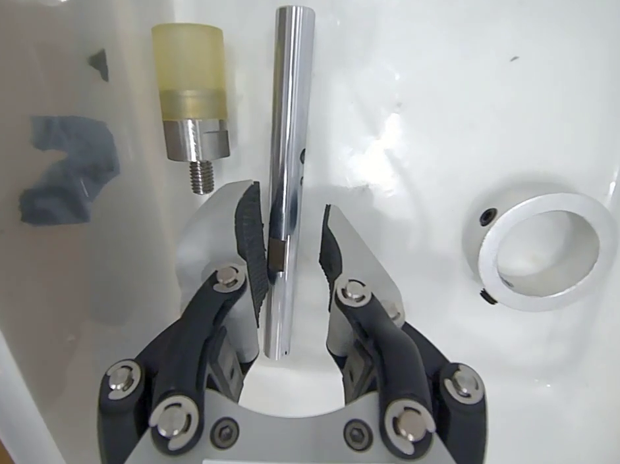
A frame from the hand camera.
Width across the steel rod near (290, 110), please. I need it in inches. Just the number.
0.5
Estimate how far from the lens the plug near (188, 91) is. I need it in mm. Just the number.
107
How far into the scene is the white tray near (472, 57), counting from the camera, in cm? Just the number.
11.0
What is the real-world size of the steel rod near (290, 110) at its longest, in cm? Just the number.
15.3
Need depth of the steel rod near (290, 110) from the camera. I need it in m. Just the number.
0.118
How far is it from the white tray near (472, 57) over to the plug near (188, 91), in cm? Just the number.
10.1
